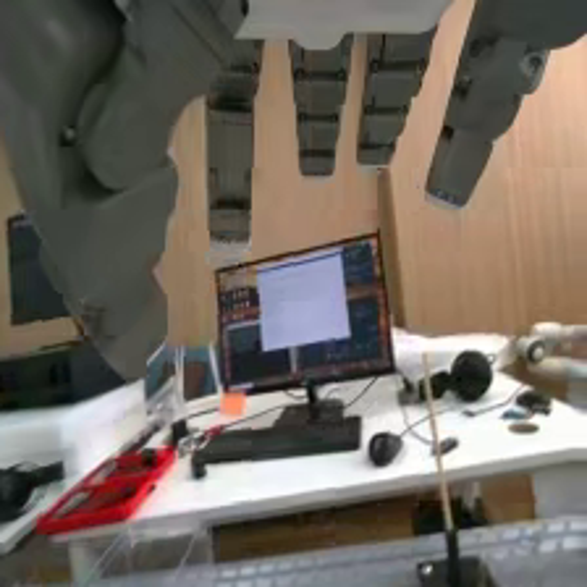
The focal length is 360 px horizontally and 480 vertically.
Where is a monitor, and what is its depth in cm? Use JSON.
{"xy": [310, 318], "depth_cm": 110.0}
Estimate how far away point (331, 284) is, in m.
1.094
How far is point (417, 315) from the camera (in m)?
2.485
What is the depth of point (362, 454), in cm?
81.9
